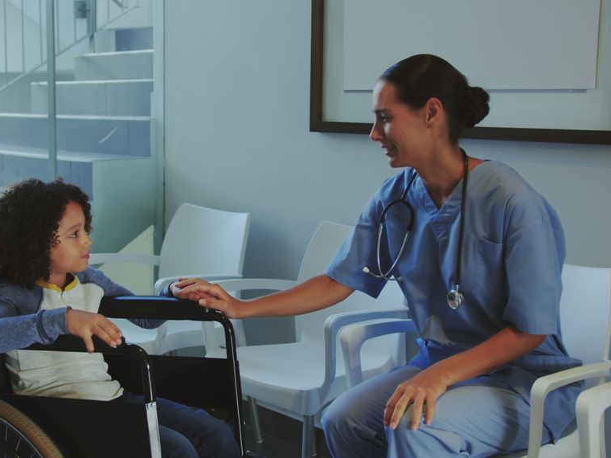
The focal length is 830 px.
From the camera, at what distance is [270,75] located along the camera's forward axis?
2810 mm

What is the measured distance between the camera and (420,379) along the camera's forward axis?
1.48 m

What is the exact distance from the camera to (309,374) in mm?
2207

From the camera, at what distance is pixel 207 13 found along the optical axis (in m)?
3.02

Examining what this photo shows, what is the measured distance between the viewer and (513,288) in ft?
5.05

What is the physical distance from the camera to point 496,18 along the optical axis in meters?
2.17

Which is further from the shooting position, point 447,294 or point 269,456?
point 269,456

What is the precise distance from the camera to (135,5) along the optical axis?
312 centimetres

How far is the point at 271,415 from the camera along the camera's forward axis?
2869 millimetres

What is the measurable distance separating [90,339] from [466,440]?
0.70 m

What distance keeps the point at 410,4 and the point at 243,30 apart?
0.74 meters

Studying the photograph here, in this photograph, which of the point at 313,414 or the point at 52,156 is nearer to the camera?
the point at 313,414

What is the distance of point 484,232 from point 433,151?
0.19 m

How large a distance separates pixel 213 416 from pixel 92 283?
40cm

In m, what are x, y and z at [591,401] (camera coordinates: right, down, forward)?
(0.46, 0.28, 1.37)

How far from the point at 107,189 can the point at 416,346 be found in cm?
131

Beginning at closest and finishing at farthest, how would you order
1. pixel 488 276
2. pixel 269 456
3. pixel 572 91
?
1. pixel 488 276
2. pixel 572 91
3. pixel 269 456

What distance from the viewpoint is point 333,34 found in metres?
2.57

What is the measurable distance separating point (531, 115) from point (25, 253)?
1.29 metres

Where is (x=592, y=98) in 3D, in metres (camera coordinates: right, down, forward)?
(0.69, -0.31, 2.04)

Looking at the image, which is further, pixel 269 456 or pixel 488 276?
pixel 269 456

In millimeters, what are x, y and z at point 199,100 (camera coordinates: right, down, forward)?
(-392, -475, 3079)

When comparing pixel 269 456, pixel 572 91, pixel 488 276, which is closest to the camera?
pixel 488 276
